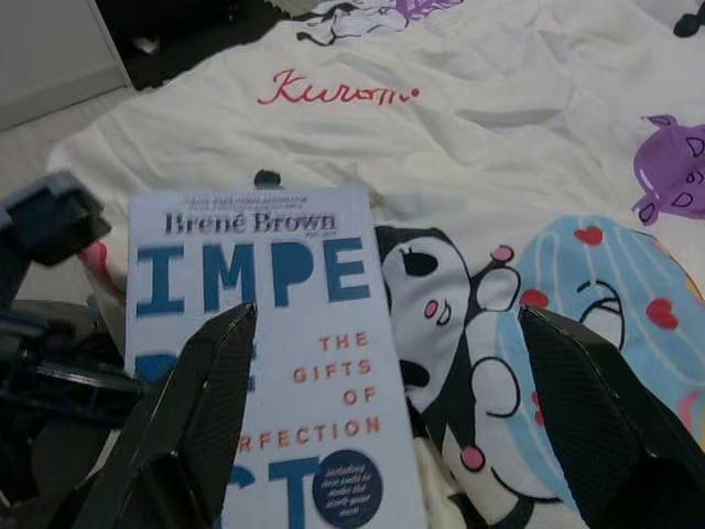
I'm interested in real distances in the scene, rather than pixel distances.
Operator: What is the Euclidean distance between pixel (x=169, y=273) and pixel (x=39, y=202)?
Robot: ~2.8 inches
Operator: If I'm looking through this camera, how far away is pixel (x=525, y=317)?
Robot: ~4.3 inches
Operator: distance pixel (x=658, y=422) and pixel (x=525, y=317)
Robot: ~1.7 inches
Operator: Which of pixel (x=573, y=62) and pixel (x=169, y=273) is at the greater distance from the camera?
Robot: Pixel (x=573, y=62)
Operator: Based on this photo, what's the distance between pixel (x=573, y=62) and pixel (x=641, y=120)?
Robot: ~3.4 inches
